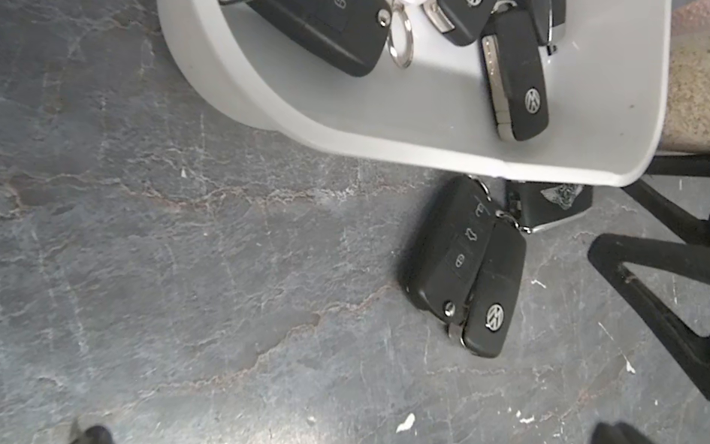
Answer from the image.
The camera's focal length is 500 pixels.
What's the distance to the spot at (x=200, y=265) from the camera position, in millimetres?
about 183 millimetres
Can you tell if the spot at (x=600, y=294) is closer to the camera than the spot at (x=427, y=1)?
nope
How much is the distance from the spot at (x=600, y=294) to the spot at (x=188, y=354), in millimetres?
about 282 millimetres
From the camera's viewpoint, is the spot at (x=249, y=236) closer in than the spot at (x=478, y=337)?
yep
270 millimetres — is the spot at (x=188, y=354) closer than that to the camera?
yep
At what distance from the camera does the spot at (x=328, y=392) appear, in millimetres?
about 222 millimetres
